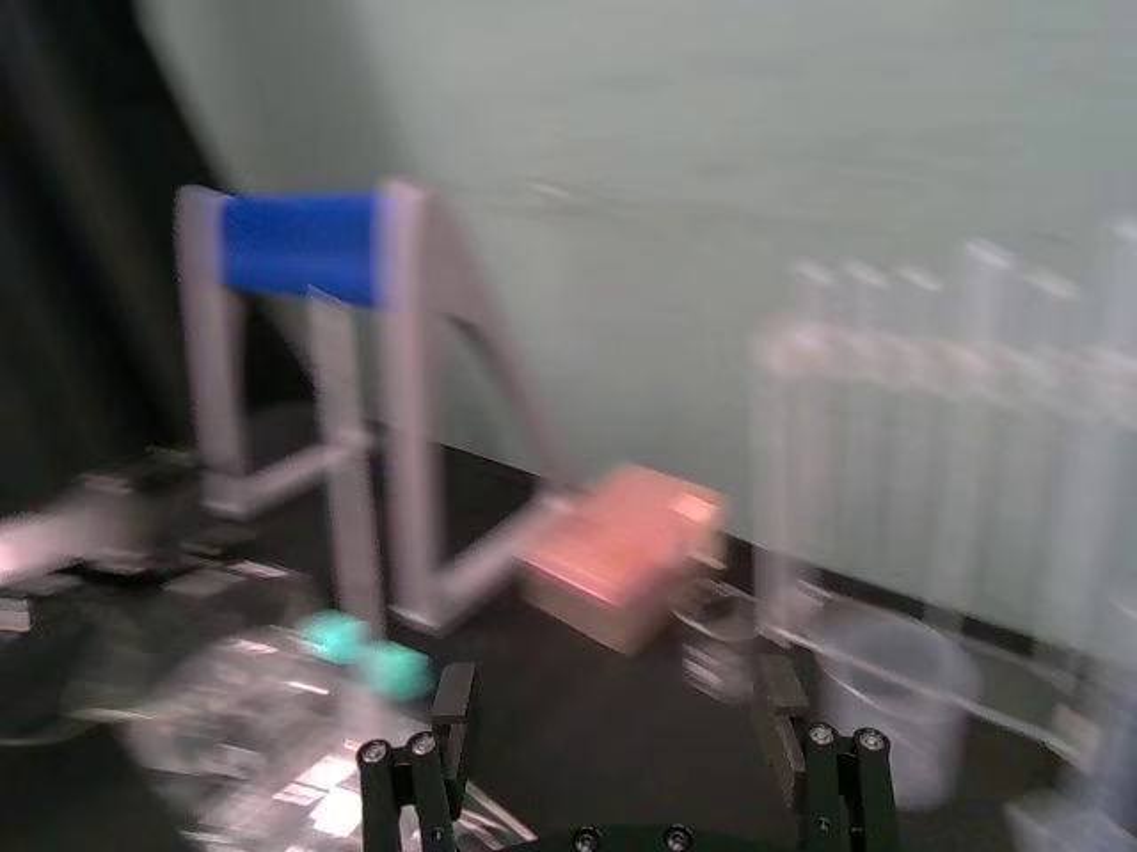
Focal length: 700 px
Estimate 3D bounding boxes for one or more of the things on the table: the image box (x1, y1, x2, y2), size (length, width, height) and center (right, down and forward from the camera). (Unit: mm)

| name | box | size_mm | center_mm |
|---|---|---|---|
| clear plastic cup | [673, 577, 757, 703] | [41, 40, 49] | [83, 122, 389] |

